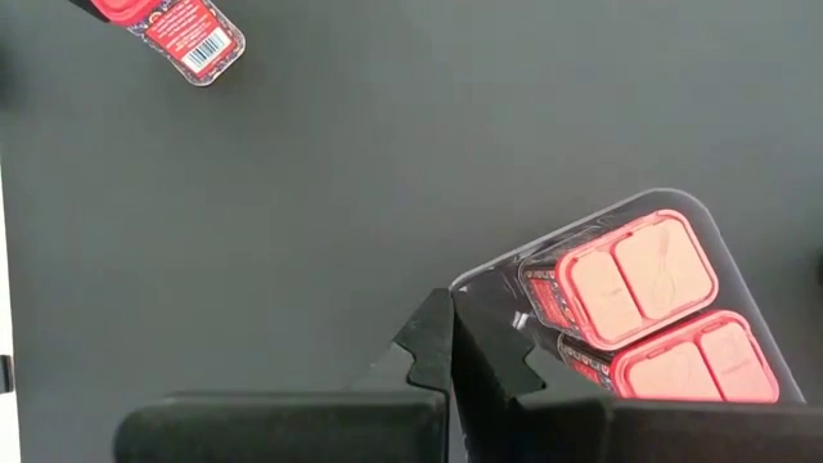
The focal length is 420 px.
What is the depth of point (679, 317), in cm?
18.5
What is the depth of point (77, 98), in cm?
28.3
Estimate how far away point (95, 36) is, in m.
0.287
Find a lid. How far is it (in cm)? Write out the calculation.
Pixel: (635, 277)
Edge pixels: (572, 310), (701, 248)
Span in the image = sqrt((701 - 572)^2 + (310 - 248)^2) = 143 px
Actual span: about 6.5 cm
Depth = focal length * actual span / span in the image = 420 * 6.5 / 143 = 19.1 cm
